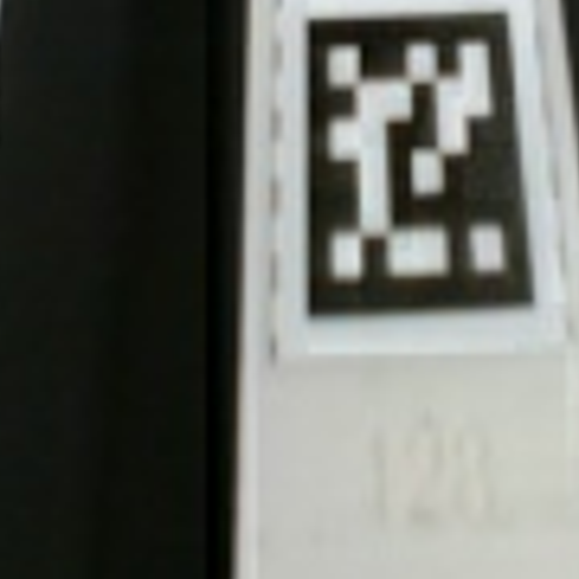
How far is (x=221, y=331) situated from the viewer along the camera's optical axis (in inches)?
4.85

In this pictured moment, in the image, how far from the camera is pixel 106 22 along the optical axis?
14.0 centimetres

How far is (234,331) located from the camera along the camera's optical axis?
123 mm

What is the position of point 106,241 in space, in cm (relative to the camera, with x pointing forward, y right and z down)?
(12.7, -2.3, -0.3)

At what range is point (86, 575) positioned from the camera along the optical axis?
113 millimetres

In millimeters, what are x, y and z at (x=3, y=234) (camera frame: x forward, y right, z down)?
(128, -35, -4)

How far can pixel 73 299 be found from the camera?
125 millimetres

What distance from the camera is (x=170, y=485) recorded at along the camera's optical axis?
11.6cm

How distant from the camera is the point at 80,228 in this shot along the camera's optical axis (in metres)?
0.128

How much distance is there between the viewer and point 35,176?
0.131 meters

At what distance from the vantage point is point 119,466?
0.117 m
